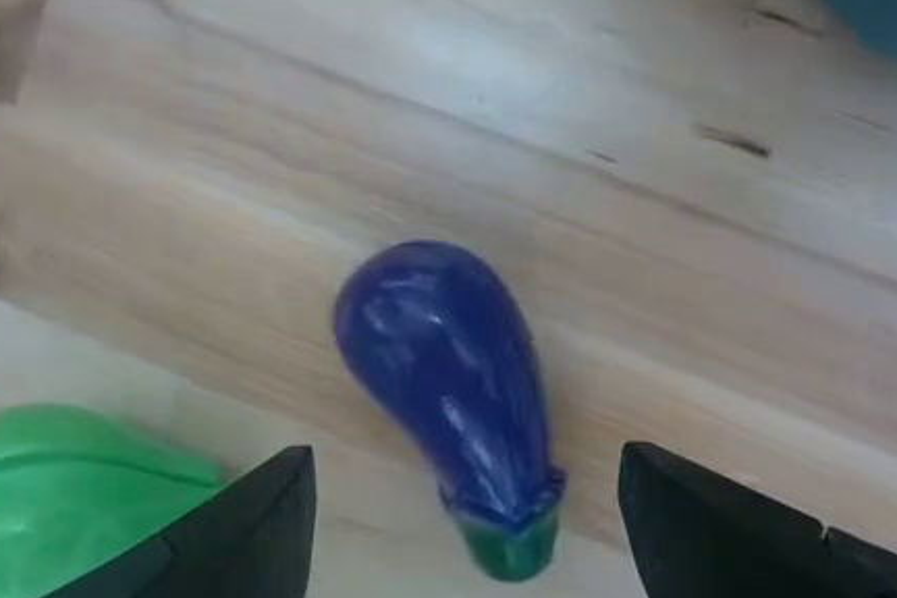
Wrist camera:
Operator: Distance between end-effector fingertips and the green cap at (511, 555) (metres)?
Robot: 0.035 m.
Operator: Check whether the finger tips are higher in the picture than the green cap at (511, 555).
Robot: Yes.
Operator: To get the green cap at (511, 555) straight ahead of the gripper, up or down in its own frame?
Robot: Go down.
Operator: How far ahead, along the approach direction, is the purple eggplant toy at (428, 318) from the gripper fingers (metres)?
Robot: That'd be 0.023 m.
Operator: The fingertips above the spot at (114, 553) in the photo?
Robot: Yes.
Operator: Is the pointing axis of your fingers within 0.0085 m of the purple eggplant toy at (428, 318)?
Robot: no
